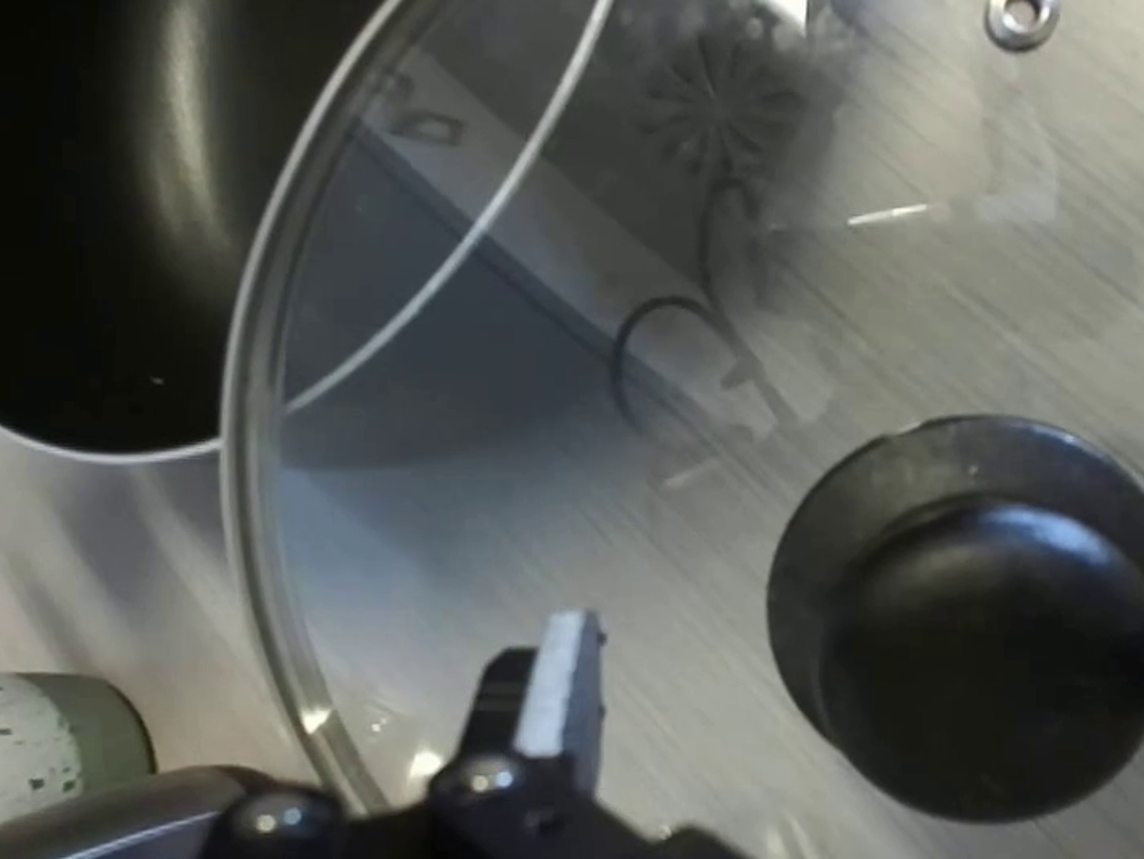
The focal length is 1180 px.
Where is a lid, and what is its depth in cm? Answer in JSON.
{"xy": [748, 200], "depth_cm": 29.7}
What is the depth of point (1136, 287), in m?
0.255
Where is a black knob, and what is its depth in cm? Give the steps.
Position in the image: (977, 571)
Endpoints: (925, 810), (1016, 419)
Span in pixels = √((1016 − 925)² + (810 − 419)²) = 401 px
Physical span ≈ 5.6 cm
Depth = focal length × physical span ÷ span in pixels = 1180 × 5.6 ÷ 401 = 16.5 cm
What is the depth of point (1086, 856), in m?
0.262
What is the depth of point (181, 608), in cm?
38.5
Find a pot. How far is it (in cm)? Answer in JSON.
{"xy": [68, 84], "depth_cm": 34.9}
